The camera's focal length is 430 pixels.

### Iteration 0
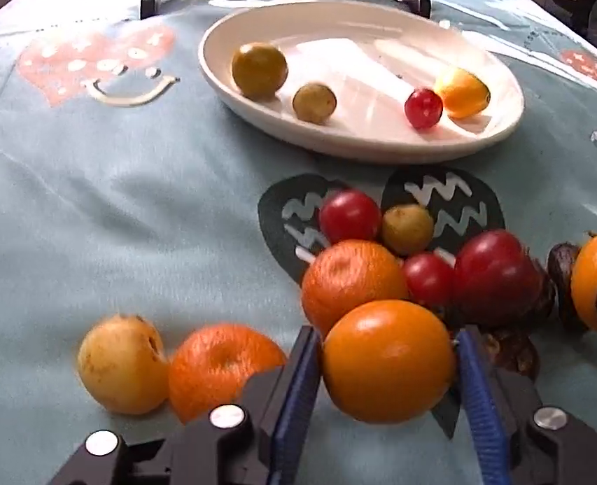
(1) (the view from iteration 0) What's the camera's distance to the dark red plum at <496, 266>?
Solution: Approx. 15.6 cm.
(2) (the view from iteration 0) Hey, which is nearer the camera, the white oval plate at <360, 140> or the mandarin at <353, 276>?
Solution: The mandarin.

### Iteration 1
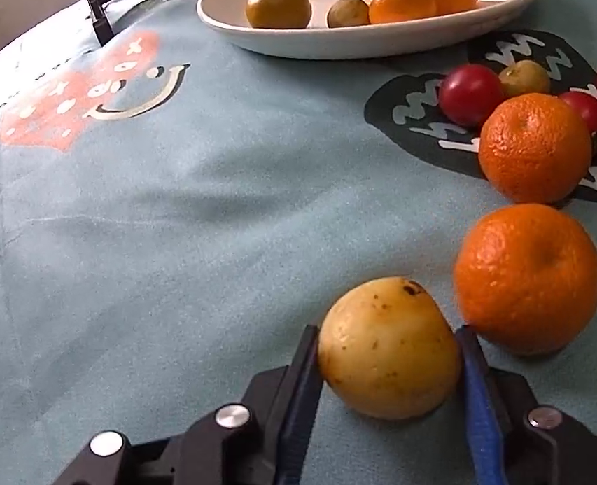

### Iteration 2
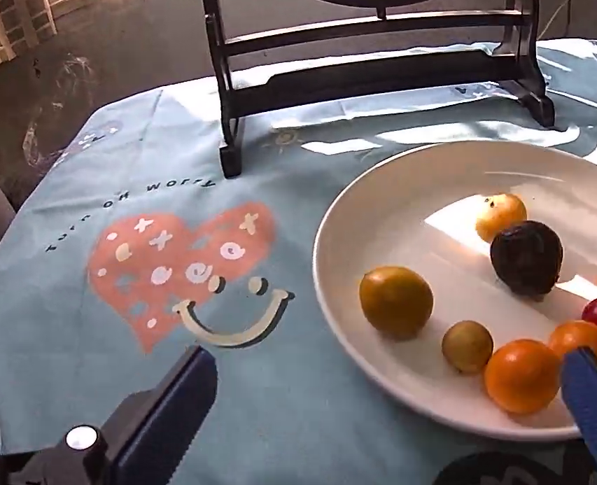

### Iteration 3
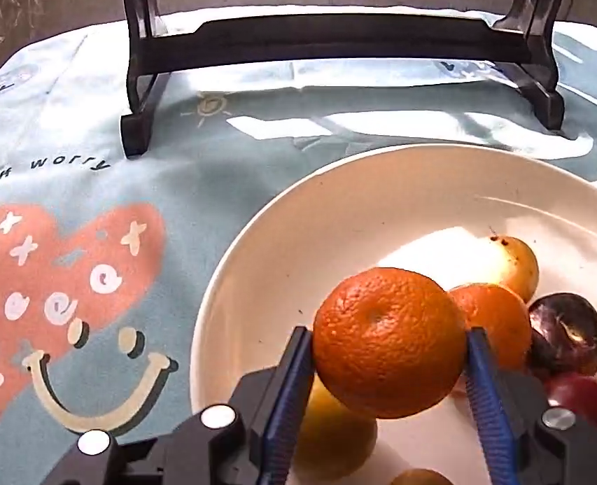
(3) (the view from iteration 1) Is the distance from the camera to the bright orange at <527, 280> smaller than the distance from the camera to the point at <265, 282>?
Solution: Yes.
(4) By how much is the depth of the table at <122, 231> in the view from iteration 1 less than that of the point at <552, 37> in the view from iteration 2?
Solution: 72.3 cm.
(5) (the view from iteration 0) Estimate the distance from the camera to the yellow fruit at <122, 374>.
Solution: Approx. 13.8 cm.
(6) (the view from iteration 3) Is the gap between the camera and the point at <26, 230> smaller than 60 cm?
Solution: Yes.
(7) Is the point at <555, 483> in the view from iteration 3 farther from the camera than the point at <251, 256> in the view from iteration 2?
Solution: No.
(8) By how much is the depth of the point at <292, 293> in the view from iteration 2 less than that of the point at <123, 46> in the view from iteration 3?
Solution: 12.4 cm.
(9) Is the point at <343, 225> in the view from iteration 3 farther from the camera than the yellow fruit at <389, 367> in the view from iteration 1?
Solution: Yes.
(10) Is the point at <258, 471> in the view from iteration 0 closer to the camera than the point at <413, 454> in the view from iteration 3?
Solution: Yes.
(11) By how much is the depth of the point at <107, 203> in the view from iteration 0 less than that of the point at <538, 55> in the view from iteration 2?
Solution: 30.7 cm.
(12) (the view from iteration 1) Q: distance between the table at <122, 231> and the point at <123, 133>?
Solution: Approx. 8.2 cm.
